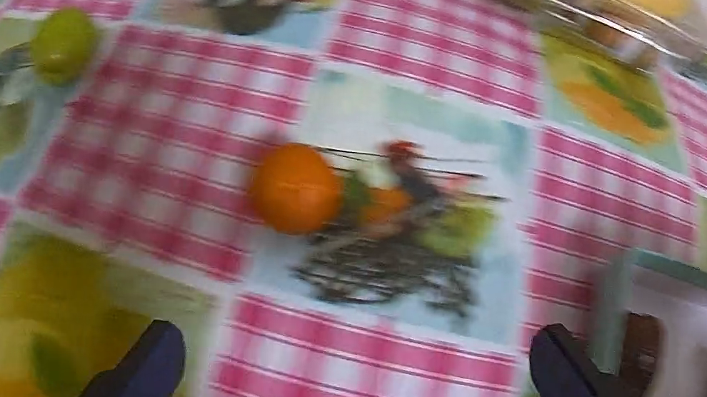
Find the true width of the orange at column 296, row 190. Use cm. About 3.4 cm, judging by the image.
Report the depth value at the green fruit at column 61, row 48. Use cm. About 18.1 cm from the camera.
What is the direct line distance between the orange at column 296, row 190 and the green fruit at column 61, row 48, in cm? The distance is about 15.0 cm.
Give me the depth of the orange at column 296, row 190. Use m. Estimated at 0.167 m.
